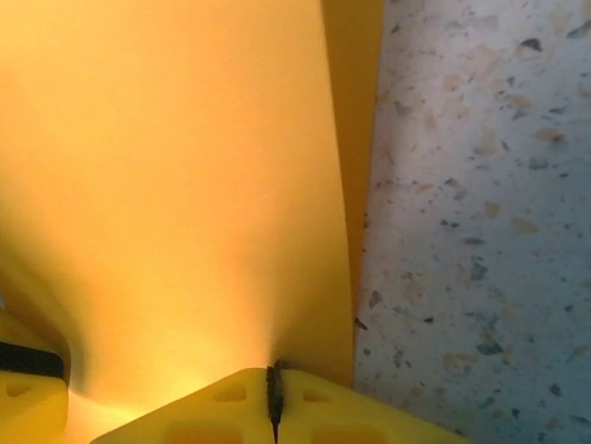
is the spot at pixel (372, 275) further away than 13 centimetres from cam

No

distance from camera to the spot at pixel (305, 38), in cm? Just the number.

7.5

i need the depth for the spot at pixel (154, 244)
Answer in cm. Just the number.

10.0

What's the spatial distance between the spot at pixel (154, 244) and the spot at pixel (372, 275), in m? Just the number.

0.046

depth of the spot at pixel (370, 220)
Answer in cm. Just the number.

7.9

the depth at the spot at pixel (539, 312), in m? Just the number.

0.070

